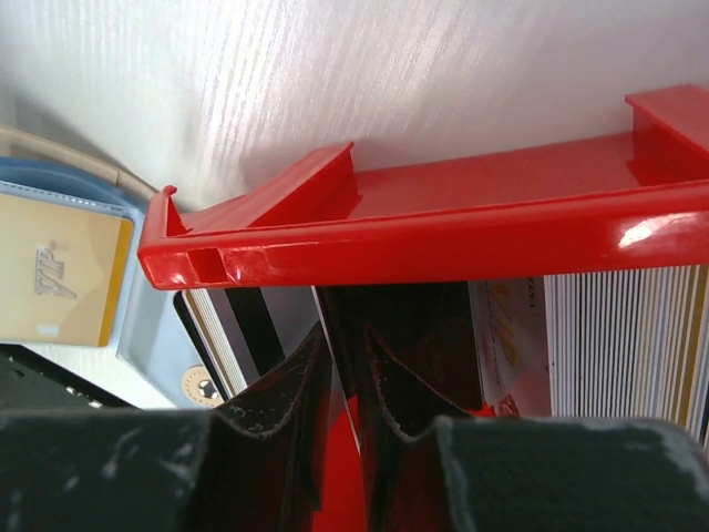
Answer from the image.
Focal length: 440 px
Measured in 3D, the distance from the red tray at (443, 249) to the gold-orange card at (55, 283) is seven inches.
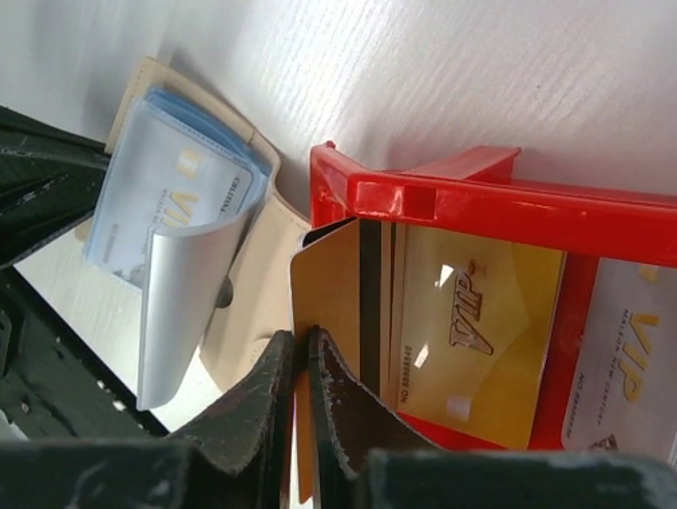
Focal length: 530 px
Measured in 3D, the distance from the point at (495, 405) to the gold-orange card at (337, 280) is three inches.
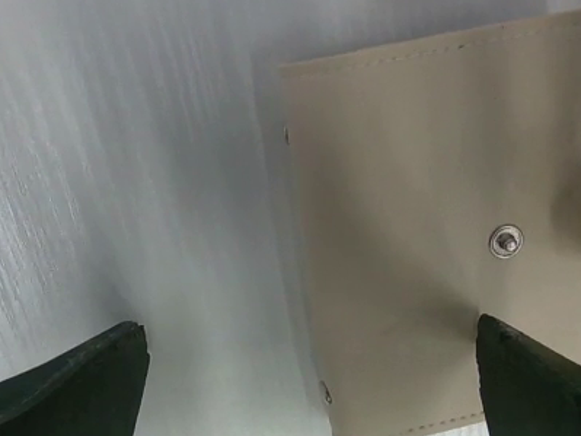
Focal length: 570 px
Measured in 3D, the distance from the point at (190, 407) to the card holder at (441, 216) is three inches.
